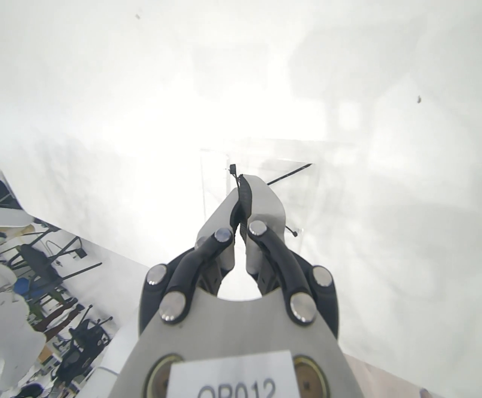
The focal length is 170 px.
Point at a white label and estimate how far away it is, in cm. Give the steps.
Position in the image: (266, 375)
Edges: (170, 374), (295, 374)
Size in the image = 295 - 170 = 125 px
True size ≈ 4.1 cm
Distance = focal length × true size / size in the image = 170 × 4.1 / 125 = 5.6 cm
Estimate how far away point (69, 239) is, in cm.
241.5
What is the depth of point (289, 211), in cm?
17.6
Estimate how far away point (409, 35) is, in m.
0.103
